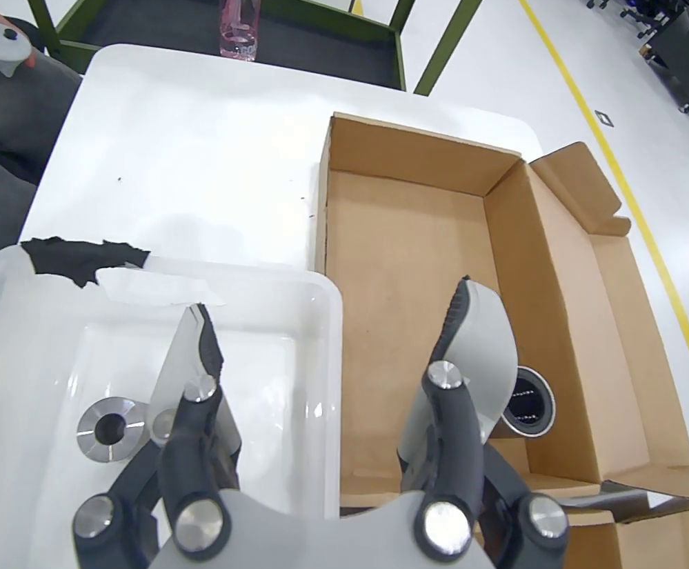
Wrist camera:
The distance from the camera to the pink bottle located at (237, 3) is 59.3 centimeters.
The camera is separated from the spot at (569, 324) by 28.3 centimeters.
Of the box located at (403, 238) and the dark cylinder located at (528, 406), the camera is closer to the dark cylinder.
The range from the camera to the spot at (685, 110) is 247.3 centimeters.
